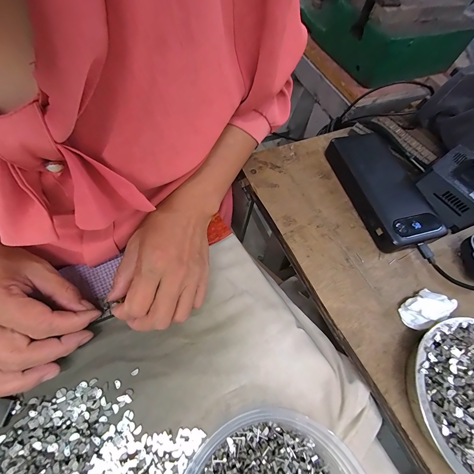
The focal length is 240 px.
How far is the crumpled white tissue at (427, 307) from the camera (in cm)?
22.5
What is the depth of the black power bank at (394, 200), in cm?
28.3
